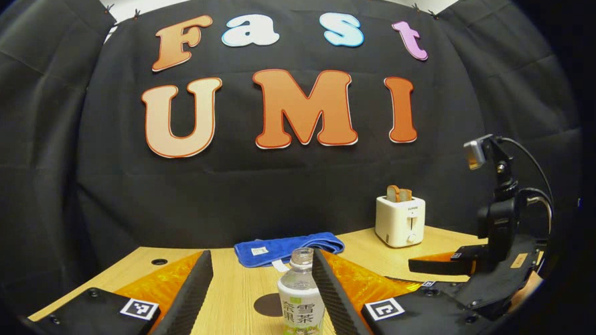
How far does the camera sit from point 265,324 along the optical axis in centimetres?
27.7

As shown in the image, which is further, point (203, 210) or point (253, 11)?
point (253, 11)

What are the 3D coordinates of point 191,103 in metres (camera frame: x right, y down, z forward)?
(-0.369, -0.260, 0.660)

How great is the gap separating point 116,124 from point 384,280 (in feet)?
3.058

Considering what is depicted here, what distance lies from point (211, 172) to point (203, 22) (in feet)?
2.722

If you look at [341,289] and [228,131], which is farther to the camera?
[228,131]

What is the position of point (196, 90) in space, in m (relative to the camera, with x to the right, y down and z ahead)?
(-0.355, -0.319, 0.660)

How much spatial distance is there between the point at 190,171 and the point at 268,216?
1.030 ft

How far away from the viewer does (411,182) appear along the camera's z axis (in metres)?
0.781

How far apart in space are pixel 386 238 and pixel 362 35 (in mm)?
966

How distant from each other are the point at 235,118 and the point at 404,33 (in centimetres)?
103.5

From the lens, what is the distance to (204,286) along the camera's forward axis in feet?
0.354

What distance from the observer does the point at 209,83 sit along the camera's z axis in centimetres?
67.0

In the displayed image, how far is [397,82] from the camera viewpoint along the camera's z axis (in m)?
0.800

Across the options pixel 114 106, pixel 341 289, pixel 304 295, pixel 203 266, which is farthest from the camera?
pixel 114 106

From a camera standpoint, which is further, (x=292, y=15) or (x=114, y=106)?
(x=292, y=15)

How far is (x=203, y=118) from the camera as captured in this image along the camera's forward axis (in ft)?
2.144

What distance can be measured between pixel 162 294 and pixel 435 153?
990 millimetres

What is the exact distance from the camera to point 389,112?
0.799 meters

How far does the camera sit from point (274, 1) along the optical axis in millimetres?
773

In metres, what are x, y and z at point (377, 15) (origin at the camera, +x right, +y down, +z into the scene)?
(0.488, -0.916, 0.826)

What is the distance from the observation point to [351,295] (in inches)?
3.37

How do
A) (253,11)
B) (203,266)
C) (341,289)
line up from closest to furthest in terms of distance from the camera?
(341,289) → (203,266) → (253,11)
